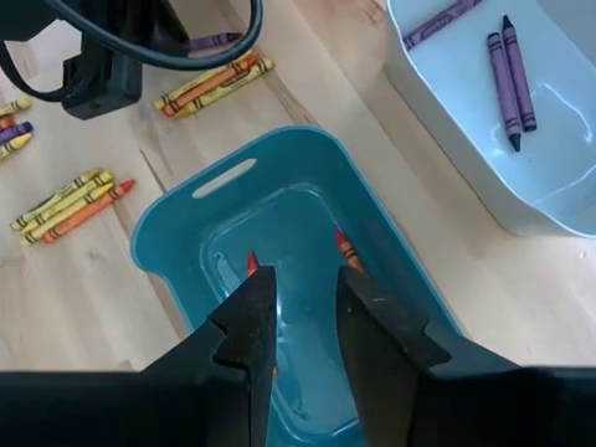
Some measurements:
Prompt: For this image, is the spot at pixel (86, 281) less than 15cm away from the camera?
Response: No

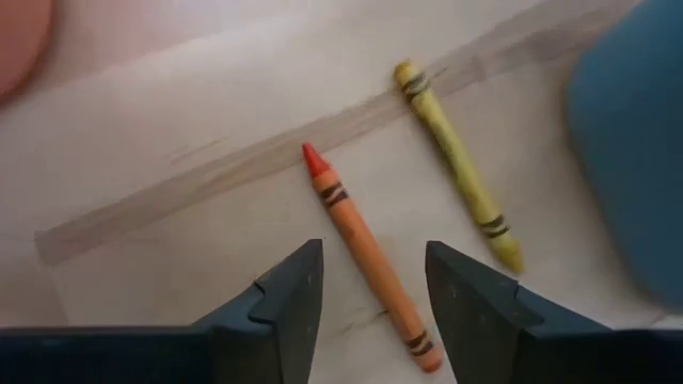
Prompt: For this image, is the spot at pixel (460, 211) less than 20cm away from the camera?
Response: Yes

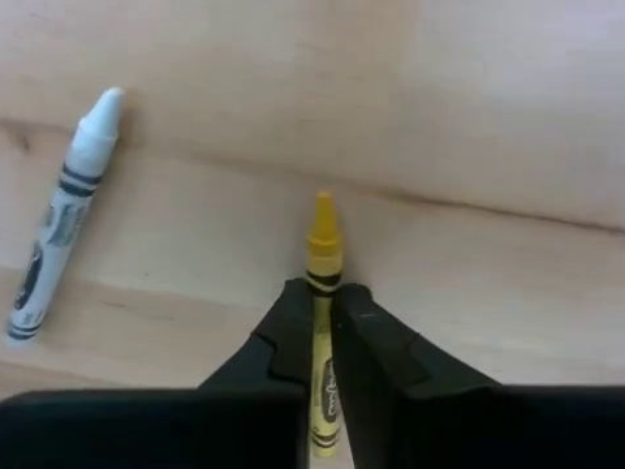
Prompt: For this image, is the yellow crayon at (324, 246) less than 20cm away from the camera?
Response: Yes

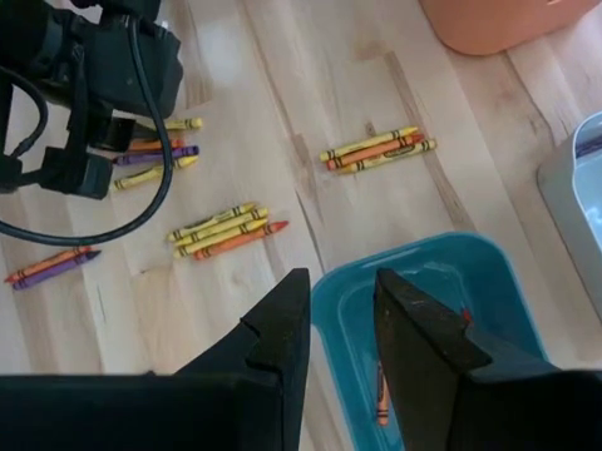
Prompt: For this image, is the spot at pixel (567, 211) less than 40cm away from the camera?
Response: Yes

